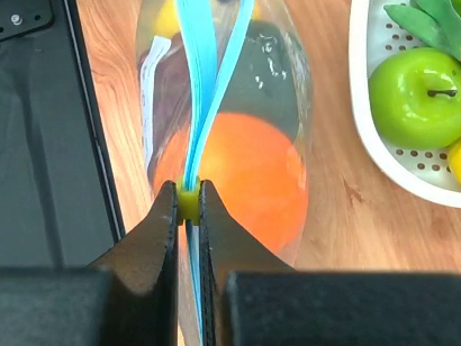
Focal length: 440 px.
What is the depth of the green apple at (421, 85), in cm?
32.7
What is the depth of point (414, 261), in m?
0.358
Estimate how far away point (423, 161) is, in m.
0.368
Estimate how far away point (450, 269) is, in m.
0.353
